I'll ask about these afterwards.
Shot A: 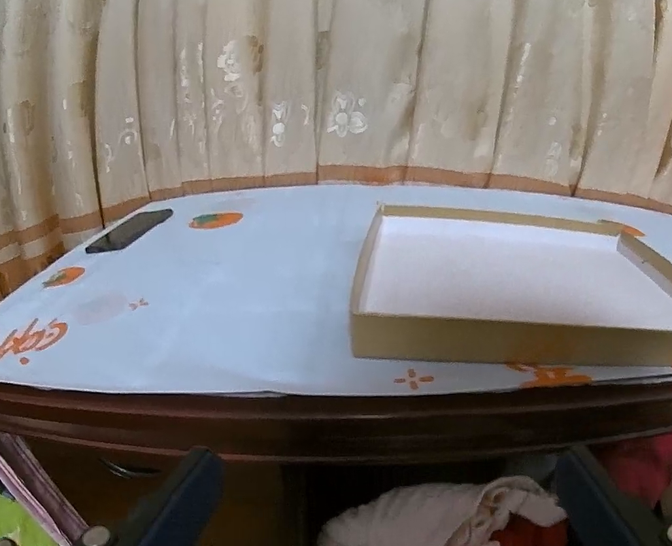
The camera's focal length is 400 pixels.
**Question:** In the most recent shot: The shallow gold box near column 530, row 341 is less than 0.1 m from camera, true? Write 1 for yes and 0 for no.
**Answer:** 0

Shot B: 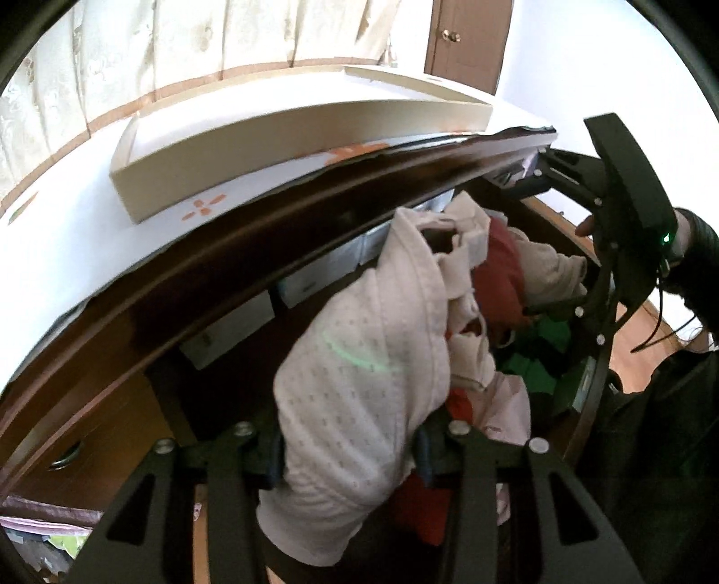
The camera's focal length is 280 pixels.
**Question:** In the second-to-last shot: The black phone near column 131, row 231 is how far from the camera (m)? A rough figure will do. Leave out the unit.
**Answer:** 0.52

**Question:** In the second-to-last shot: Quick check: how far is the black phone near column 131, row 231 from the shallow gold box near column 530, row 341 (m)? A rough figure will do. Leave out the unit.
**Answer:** 0.53

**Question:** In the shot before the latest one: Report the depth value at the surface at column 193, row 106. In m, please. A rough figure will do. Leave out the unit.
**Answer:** 0.65

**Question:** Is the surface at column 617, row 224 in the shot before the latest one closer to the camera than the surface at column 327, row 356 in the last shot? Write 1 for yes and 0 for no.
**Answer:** 0

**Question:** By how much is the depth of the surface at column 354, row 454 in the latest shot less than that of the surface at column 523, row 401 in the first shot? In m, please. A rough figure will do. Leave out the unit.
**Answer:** 0.12

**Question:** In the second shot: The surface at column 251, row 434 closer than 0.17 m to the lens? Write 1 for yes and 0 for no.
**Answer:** 1

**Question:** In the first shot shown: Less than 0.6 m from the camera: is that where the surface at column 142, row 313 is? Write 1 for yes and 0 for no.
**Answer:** 1

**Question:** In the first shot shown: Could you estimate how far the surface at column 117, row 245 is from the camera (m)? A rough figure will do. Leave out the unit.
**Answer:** 0.48

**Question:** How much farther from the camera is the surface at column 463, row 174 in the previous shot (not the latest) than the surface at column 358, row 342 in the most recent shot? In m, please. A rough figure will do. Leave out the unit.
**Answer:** 0.63

